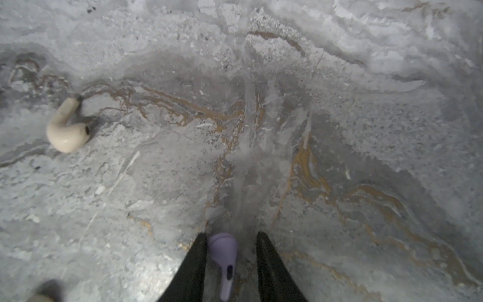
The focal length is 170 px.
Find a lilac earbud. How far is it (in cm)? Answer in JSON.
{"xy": [222, 242], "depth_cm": 9.5}
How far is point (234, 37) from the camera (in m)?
0.11
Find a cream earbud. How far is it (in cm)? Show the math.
Position in the image: (68, 137)
Edge pixels: (59, 107), (74, 150)
Span in the image = sqrt((74 - 59)**2 + (150 - 107)**2) = 46 px
Physical span ~ 2.5 cm
Depth = focal length * physical span / span in the image = 170 * 2.5 / 46 = 9.2 cm
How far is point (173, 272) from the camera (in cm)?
9.7
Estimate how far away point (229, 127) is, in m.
0.11
